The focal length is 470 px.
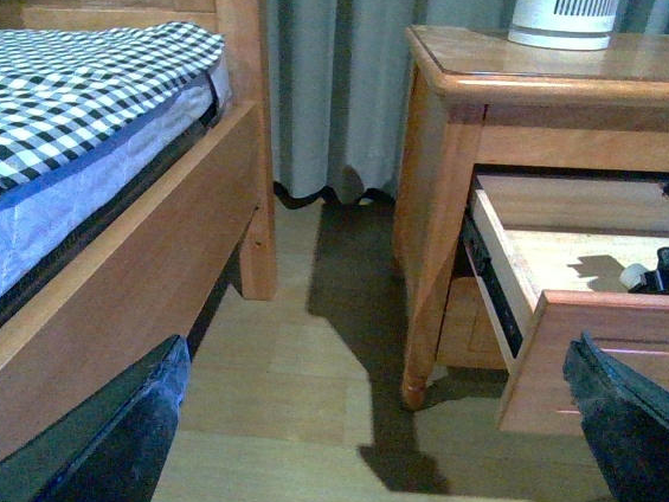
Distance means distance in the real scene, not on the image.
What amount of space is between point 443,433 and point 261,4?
64.6 cm

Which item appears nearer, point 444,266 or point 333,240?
point 444,266

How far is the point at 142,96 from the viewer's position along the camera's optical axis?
0.41 metres

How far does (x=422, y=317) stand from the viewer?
0.60 metres

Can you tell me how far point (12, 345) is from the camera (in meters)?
0.24

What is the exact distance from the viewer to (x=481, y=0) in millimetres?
907

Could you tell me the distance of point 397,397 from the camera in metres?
0.71

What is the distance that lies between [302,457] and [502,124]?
0.47m

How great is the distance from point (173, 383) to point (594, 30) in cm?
66.1

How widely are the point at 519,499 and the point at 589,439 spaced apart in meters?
0.59

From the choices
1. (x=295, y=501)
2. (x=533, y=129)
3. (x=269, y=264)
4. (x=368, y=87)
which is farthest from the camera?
(x=368, y=87)

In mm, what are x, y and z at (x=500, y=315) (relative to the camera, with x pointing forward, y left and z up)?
(369, -130, -51)

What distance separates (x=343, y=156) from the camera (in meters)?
1.14

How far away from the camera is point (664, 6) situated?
2.819 ft

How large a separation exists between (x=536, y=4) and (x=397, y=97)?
508mm

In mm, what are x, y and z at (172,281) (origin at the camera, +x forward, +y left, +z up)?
(427, 147, -27)

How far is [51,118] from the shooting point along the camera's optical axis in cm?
31.2

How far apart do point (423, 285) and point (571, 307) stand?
0.29 metres

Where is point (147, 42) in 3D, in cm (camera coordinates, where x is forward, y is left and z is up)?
(53.6, 21.3, 23.8)

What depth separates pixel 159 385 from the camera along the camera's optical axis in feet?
0.28

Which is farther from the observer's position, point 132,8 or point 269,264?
point 269,264

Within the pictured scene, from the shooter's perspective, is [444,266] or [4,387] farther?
[444,266]

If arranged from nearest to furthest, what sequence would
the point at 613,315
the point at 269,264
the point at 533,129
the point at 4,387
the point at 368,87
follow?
1. the point at 4,387
2. the point at 613,315
3. the point at 533,129
4. the point at 269,264
5. the point at 368,87
